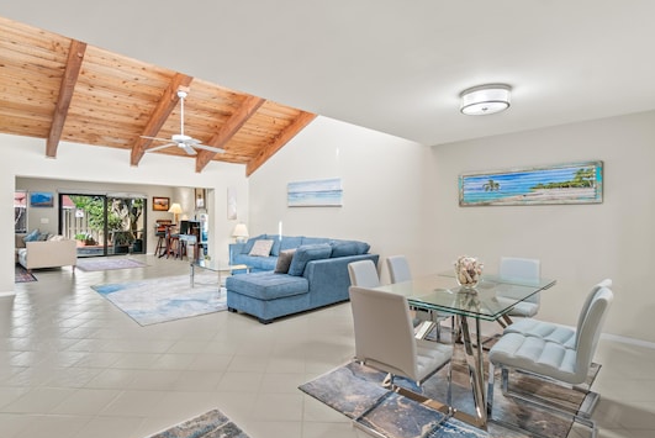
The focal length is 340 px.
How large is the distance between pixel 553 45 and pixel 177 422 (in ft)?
10.8

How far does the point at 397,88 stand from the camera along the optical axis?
2862mm

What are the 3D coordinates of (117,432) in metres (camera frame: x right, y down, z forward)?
(-1.24, 1.26, 1.94)

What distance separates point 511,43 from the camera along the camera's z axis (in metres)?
2.19

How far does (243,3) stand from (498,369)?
10.9 ft

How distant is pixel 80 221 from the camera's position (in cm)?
1018

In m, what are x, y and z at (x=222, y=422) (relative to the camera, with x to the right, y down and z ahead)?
(-0.65, 1.26, 2.08)

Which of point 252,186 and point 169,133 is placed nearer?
point 169,133

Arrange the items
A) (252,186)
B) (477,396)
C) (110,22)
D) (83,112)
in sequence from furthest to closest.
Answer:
1. (252,186)
2. (83,112)
3. (477,396)
4. (110,22)

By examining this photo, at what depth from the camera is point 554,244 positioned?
161 inches

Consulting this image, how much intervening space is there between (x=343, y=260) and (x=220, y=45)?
11.3 ft

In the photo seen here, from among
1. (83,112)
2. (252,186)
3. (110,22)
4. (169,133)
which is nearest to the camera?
(110,22)

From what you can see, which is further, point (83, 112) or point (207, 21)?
point (83, 112)

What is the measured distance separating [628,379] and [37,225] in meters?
12.4

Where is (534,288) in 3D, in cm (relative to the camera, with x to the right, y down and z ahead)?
(165, 55, 286)

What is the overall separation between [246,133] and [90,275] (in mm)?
4506

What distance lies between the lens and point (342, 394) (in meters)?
2.48

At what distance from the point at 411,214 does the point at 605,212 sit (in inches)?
88.6

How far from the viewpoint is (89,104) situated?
5.23m

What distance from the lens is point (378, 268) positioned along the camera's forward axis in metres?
5.77

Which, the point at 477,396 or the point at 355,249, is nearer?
the point at 477,396

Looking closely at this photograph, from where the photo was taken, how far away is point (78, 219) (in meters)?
10.1

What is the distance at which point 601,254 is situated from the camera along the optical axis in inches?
151
